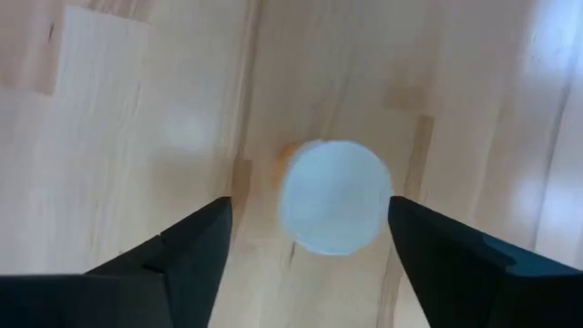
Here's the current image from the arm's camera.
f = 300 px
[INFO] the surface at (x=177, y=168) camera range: 16.8cm
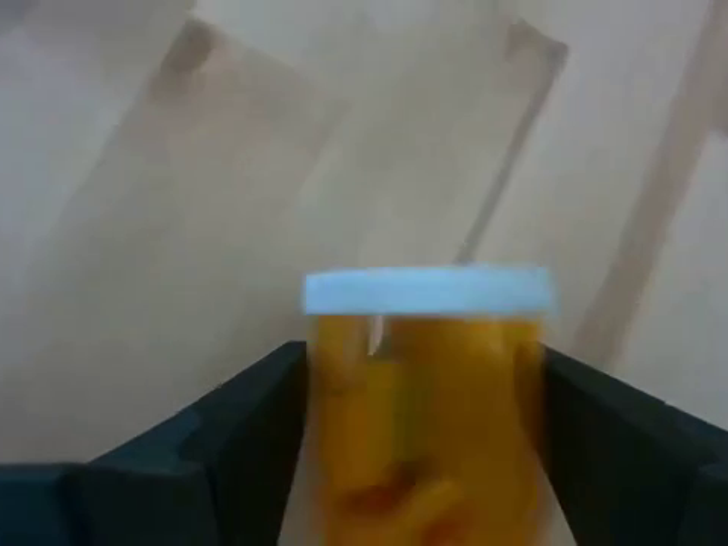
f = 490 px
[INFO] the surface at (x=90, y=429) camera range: 10.1cm
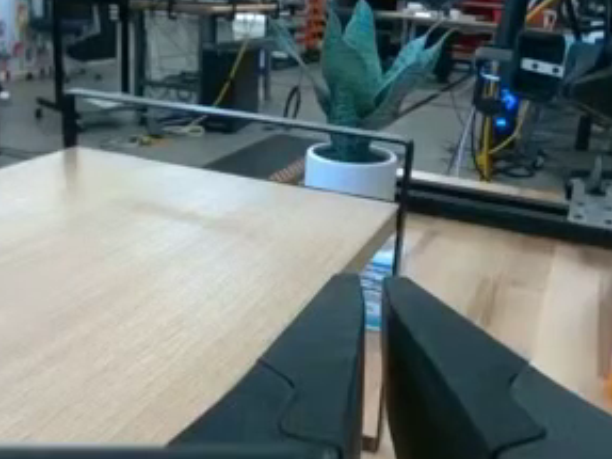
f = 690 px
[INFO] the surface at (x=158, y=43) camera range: 400.9cm
